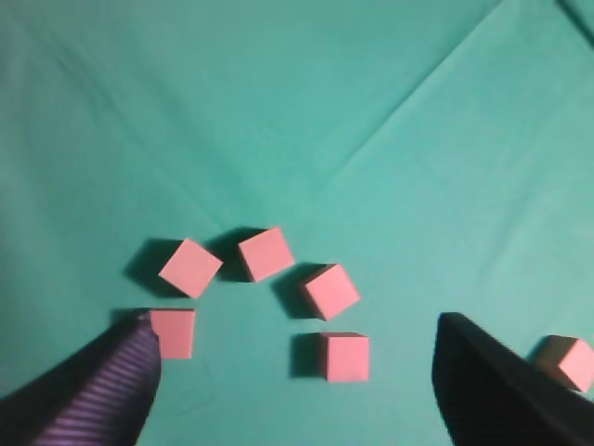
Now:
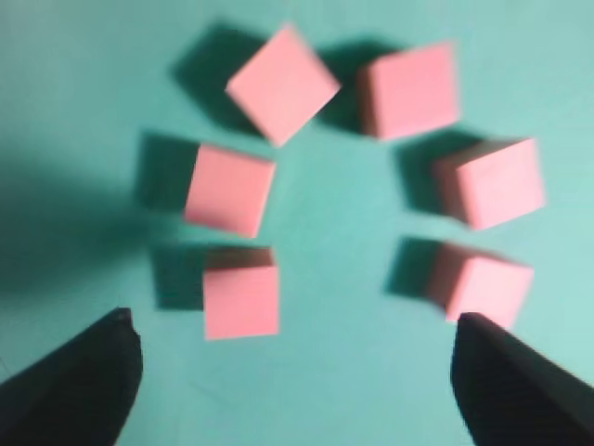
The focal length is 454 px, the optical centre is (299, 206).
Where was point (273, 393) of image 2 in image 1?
out of view
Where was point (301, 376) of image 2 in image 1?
out of view
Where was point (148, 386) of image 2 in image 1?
on the gripper
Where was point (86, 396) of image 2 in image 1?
on the gripper
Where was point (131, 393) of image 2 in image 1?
on the gripper
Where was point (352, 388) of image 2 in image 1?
out of view
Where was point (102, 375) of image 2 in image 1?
on the gripper
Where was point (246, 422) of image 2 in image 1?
out of view
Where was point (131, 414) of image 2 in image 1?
on the gripper
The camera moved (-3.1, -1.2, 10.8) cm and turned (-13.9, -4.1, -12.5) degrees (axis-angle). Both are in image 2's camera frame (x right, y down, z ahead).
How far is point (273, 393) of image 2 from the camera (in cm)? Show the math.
Same point in image 1: out of view, so can't triangulate
Depth ~ 25.0 cm
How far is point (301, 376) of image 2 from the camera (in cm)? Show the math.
Same point in image 1: out of view, so can't triangulate
Depth ~ 25.1 cm
